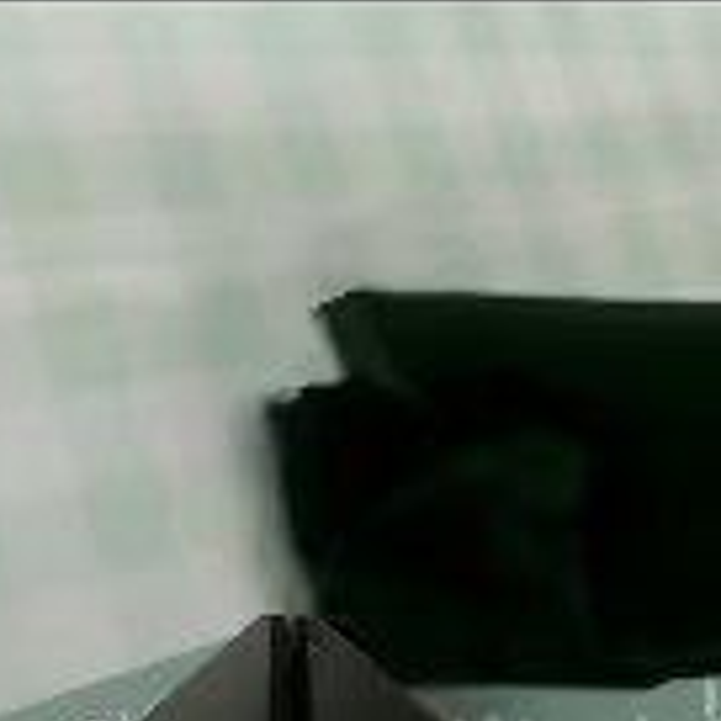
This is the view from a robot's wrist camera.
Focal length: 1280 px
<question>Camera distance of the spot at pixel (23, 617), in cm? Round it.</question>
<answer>Around 47 cm.</answer>
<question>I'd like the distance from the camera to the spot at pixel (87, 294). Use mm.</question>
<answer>Around 538 mm.</answer>
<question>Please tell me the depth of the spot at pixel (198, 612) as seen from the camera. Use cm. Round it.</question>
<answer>Around 52 cm.</answer>
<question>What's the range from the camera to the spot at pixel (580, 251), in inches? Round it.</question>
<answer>Around 29 in.</answer>
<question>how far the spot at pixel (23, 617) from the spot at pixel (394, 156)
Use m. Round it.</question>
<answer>Around 0.32 m.</answer>
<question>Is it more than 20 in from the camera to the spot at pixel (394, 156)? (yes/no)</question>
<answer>Yes.</answer>
